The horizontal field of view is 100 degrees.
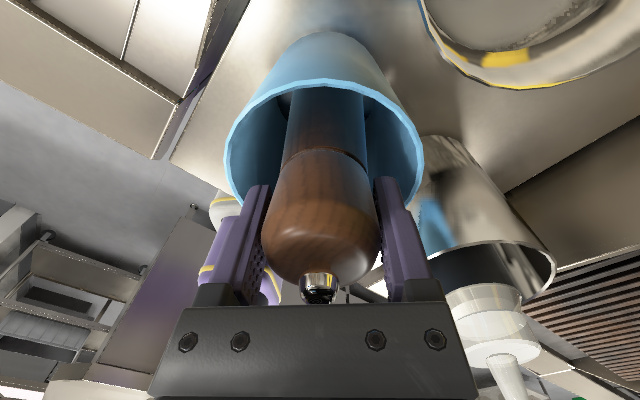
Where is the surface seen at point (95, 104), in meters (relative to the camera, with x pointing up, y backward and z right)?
(0.080, -0.225, -0.187)

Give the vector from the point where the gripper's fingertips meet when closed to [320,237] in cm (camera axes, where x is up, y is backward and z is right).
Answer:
(-1.5, 4.1, -0.1)

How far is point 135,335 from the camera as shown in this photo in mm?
1020

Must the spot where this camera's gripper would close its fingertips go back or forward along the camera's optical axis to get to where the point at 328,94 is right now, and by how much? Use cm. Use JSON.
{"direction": "forward", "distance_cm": 2.7}

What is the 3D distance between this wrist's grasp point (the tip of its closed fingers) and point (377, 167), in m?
0.07

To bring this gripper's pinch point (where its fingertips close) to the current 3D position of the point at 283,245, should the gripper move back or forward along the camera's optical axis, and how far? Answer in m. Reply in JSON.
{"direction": "back", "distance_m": 0.037}

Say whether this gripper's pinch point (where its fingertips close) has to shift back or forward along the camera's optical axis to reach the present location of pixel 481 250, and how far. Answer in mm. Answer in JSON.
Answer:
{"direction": "forward", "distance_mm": 45}

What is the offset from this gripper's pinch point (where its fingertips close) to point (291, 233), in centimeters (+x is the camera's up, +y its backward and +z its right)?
(-1.4, 4.0, -1.1)

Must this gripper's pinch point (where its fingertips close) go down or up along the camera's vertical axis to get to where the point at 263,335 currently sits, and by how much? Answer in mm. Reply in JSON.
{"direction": "down", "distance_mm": 35}

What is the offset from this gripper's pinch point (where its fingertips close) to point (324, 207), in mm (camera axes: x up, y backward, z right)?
(-5, 40, 0)

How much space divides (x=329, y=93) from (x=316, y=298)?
11.8cm

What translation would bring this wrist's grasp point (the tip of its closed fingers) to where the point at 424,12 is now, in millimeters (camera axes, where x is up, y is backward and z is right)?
(99, -16, 55)

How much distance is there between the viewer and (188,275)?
4.178ft

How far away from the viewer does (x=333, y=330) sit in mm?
63

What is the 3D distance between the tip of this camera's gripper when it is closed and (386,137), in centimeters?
8.5

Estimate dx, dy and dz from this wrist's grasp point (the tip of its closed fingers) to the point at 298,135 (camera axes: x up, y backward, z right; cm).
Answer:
(2.9, -0.4, -1.2)

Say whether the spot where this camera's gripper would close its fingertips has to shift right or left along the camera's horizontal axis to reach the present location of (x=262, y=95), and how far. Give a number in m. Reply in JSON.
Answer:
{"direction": "left", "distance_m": 0.025}

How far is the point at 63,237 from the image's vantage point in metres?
1.82

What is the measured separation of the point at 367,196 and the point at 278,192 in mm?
35

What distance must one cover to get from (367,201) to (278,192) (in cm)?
3.5
